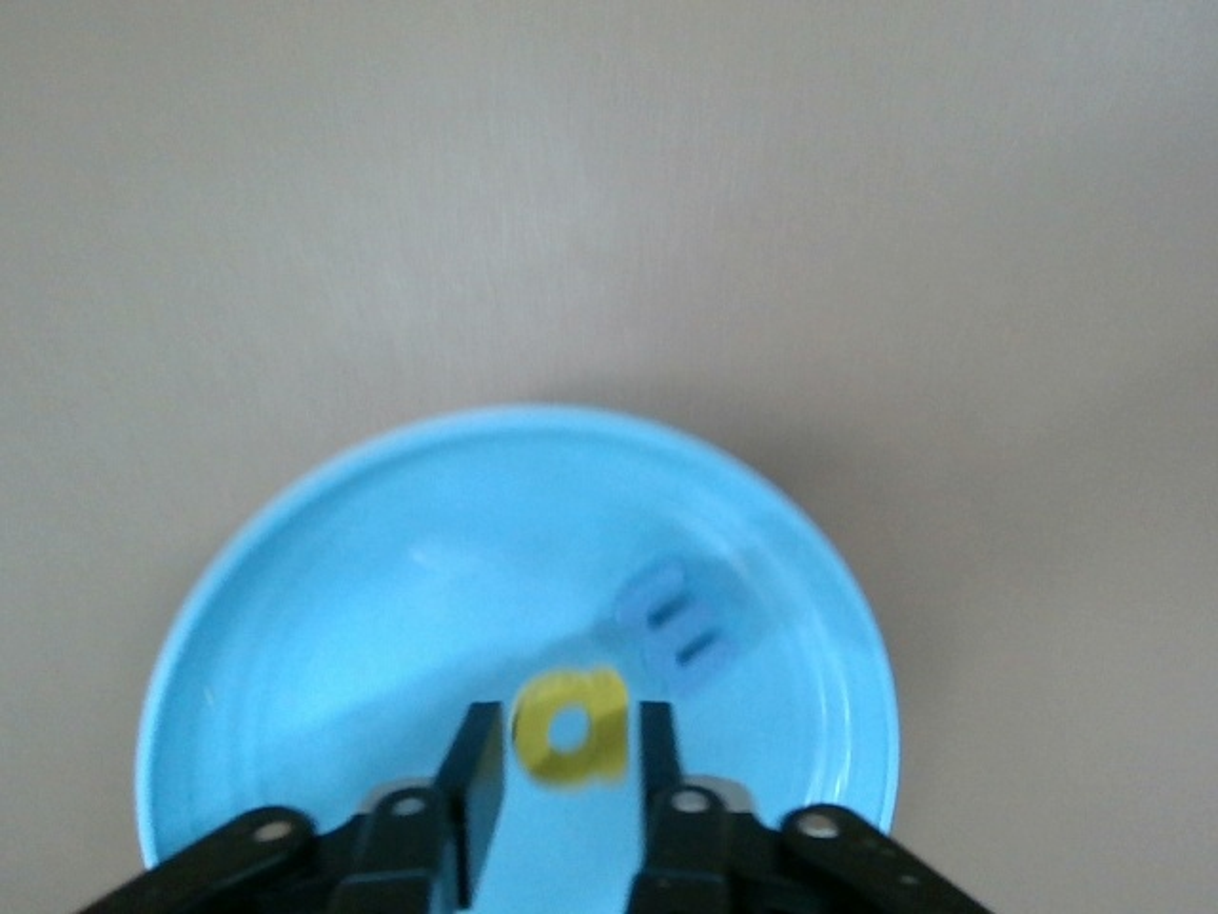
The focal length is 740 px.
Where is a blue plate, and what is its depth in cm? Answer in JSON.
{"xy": [471, 553], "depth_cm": 20.1}
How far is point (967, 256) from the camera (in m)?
0.218
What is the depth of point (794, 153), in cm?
20.9
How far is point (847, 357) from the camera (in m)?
0.217
